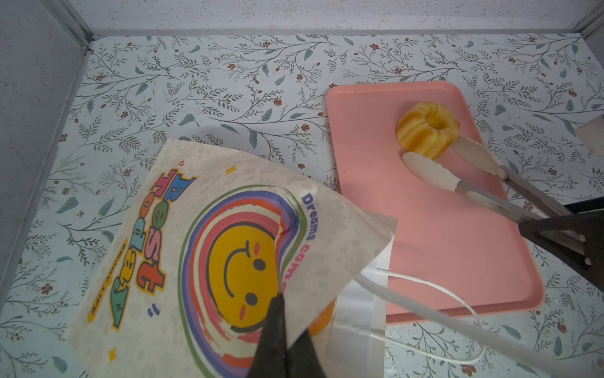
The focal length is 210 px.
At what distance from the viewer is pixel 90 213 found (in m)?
0.336

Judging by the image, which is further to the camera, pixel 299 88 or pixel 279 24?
pixel 279 24

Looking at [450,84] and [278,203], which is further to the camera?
[450,84]

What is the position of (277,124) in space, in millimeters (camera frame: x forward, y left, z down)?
(397, 12, -110)

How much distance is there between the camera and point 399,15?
19.28 inches

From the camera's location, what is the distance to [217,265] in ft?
0.398

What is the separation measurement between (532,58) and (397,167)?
1.393 feet

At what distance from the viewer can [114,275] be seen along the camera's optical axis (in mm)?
194

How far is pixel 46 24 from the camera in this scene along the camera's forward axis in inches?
16.67

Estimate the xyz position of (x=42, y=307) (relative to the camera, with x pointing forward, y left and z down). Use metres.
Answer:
(0.293, 0.334, 0.156)

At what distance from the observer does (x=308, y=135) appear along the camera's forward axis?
39.0 cm

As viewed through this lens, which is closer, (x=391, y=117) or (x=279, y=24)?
(x=391, y=117)

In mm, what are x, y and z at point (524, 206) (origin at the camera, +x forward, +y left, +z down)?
(353, -401, 30)

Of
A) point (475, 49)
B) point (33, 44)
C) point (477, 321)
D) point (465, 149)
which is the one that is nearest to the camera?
point (477, 321)

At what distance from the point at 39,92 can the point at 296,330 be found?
0.621 metres

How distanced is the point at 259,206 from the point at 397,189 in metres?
0.305

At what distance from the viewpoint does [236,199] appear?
0.458ft

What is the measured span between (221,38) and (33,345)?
566 mm

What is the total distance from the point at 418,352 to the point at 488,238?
7.78 inches

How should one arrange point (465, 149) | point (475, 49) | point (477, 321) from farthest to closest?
point (475, 49), point (465, 149), point (477, 321)

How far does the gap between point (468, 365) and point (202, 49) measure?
669mm

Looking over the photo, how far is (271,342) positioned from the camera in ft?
0.209

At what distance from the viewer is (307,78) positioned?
43.3 cm
